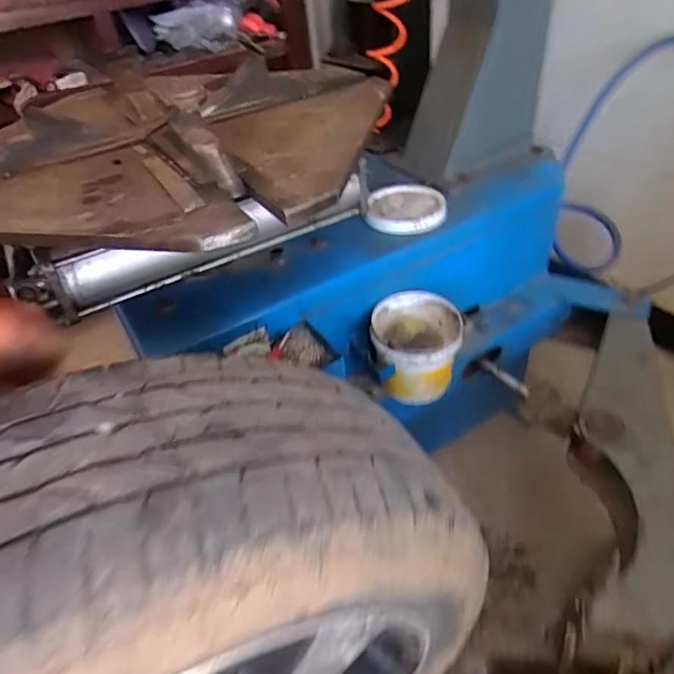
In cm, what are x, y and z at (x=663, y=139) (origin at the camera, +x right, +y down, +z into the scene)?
(69.0, -41.7, 107.5)

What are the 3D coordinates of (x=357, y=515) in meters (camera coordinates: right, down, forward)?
(0.013, 0.114, 0.324)

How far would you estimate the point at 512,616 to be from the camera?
0.813 m

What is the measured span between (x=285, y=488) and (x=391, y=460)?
0.363 ft

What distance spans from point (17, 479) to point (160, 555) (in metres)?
0.097

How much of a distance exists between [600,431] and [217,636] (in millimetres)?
591

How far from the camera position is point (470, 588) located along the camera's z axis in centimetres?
44.2

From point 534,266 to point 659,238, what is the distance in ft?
1.436

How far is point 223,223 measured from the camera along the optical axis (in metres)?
0.418

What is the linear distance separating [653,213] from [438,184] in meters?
0.612

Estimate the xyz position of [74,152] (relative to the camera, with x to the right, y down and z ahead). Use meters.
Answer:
(-0.289, -0.203, 0.561)

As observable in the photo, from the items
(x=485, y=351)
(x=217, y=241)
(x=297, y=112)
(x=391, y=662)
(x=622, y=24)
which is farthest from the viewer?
(x=622, y=24)

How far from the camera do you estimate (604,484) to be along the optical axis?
722mm

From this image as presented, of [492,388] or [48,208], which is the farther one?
[492,388]

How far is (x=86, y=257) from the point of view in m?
0.521

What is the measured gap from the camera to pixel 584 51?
45.45 inches

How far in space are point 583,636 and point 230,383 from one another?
1.490 ft

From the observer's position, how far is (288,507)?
301 mm

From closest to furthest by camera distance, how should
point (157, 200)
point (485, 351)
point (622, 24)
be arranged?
point (157, 200)
point (485, 351)
point (622, 24)

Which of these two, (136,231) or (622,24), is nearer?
(136,231)

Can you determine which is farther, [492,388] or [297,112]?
[492,388]

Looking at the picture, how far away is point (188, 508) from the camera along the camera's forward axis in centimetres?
27.9

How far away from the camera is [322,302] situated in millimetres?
672
